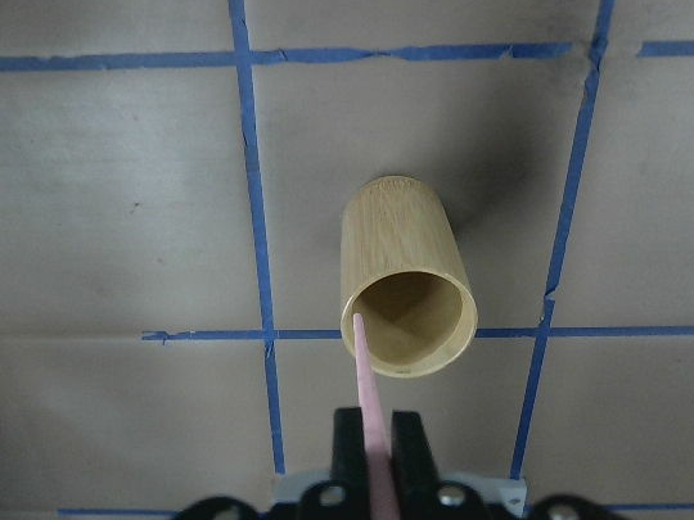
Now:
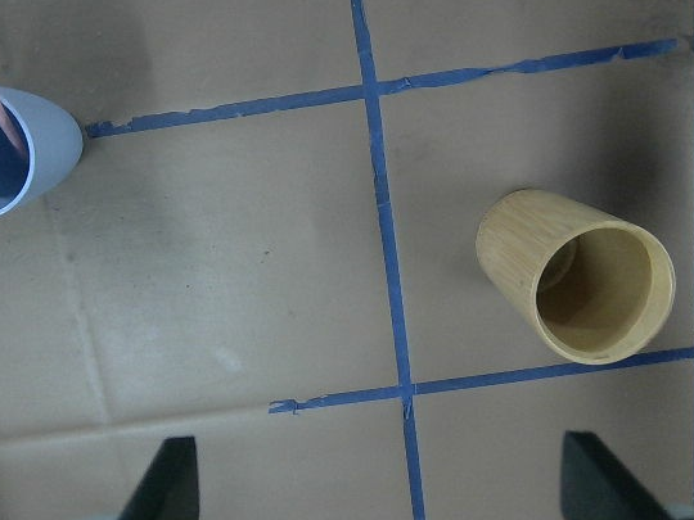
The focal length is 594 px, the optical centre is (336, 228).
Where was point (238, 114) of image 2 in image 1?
[102, 67]
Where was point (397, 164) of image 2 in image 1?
[268, 136]
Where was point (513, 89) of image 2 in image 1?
[393, 75]
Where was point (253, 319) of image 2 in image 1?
[124, 261]
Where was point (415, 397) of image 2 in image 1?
[277, 340]
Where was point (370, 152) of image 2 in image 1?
[241, 121]
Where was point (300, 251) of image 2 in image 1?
[169, 206]
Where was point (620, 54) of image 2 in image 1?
[509, 52]
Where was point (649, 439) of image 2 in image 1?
[485, 395]
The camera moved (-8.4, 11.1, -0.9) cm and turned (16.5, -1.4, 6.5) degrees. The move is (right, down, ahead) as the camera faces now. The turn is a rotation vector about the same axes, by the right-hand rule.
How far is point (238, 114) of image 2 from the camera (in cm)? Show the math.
Same point in image 1: (102, 67)
Lens distortion: small
With the camera's turn undone = (102, 67) rotated by (-16.5, 1.4, -6.5) degrees = (119, 268)
Parallax in y = 268 - 114 = 154 px
Pixels from centre = 268 - 228 = 40 px
Depth = (focal length · move down - pixels from centre · move ahead) / parallax = (594 · 11.1 - 40 · (-0.9)) / 154 = (6593.4 - (-36)) / 154 = 6629.4 / 154 = 43.0 cm
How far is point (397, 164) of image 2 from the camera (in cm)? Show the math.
Same point in image 1: (268, 136)
Lens distortion: small
With the camera's turn undone = (268, 136) rotated by (-16.5, 1.4, -6.5) degrees = (283, 315)
Parallax in y = 315 - 164 = 151 px
Pixels from centre = 315 - 228 = 87 px
Depth = (focal length · move down - pixels from centre · move ahead) / parallax = (594 · 11.1 - 87 · (-0.9)) / 151 = (6593.4 - (-78.3)) / 151 = 6671.7 / 151 = 44.2 cm
